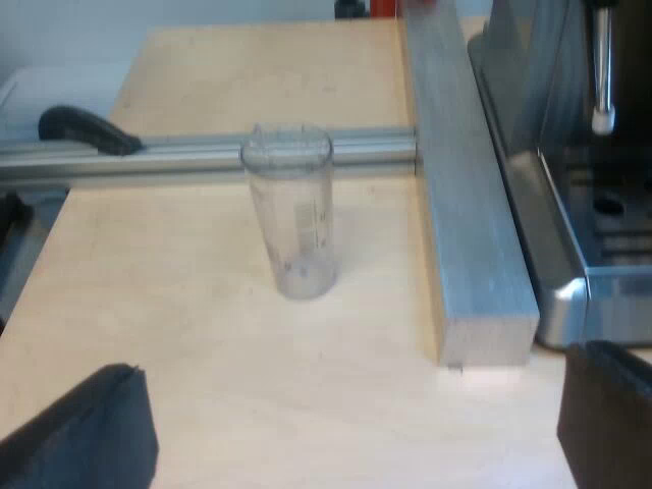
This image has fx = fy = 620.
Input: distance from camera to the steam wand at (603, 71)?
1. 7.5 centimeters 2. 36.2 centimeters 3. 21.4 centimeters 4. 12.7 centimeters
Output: 2.
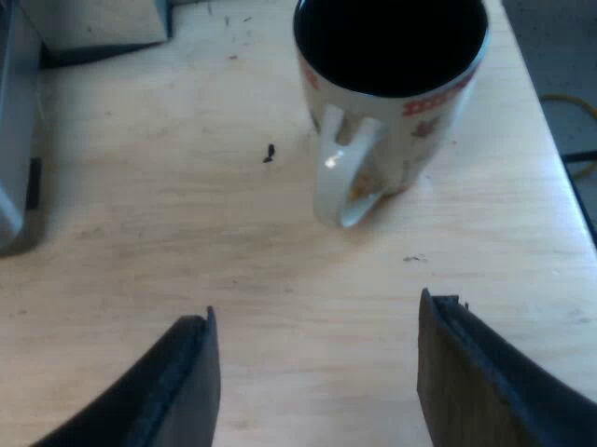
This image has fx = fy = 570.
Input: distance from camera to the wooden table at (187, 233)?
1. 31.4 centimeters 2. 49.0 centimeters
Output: 1.
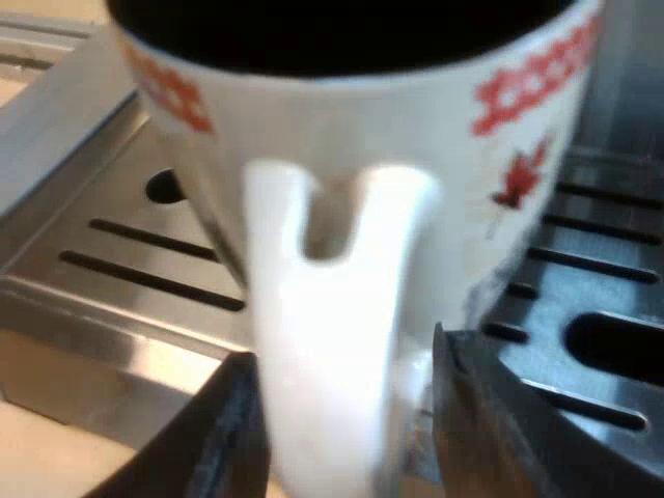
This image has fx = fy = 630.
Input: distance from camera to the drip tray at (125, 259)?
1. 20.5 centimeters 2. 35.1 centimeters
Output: 1.
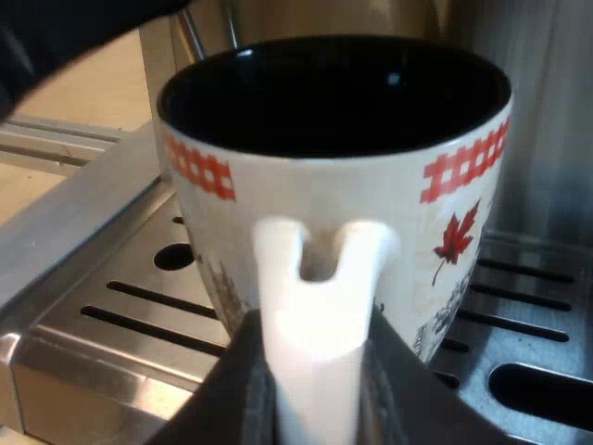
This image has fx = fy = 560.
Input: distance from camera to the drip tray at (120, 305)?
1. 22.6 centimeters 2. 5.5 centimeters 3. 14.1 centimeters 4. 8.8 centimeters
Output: 1.
